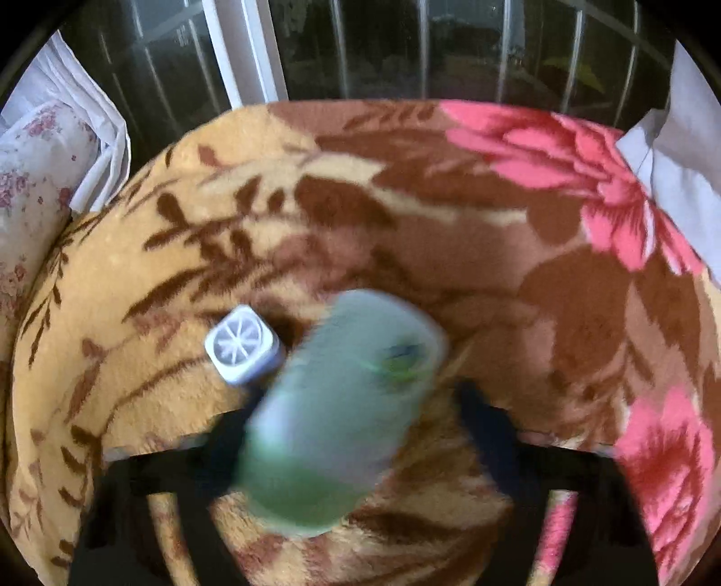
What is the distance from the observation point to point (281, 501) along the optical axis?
6.4 cm

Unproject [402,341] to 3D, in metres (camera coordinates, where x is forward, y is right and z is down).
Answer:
(0.083, 0.012, 0.009)

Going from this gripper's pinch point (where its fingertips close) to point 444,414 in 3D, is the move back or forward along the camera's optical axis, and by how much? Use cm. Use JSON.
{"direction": "back", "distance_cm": 2.2}

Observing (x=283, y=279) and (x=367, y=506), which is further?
(x=283, y=279)

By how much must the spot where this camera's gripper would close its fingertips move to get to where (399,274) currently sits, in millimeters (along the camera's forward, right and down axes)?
(12, 17, -56)

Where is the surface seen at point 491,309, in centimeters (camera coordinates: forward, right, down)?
(12.7, 6.3, -0.2)

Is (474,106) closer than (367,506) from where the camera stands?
No

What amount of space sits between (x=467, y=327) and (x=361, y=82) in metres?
0.37

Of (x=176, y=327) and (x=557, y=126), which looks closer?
(x=176, y=327)

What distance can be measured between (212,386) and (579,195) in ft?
0.90

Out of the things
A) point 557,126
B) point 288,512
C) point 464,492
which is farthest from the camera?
point 557,126

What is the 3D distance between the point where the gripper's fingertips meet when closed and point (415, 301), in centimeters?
4.8

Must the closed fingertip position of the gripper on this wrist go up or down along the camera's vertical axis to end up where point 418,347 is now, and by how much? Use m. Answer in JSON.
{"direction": "up", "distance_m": 0.026}

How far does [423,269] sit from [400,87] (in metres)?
0.33

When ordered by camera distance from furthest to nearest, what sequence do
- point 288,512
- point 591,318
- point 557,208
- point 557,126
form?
point 557,126 → point 557,208 → point 591,318 → point 288,512

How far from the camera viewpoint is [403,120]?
209mm

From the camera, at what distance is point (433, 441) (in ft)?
0.34

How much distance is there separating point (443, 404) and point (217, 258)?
5.99 inches

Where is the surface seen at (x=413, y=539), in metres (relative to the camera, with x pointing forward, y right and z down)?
(0.080, 0.020, 0.089)

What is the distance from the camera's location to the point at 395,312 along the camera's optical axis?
87 mm

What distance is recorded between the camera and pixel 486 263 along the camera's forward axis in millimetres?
139

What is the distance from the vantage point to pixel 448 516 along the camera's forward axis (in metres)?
0.08

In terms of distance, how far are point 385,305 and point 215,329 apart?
84mm

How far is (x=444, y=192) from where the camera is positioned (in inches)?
6.39

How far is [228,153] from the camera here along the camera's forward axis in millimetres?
203

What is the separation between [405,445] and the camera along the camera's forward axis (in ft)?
0.34

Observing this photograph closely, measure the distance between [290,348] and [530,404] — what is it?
0.11 metres
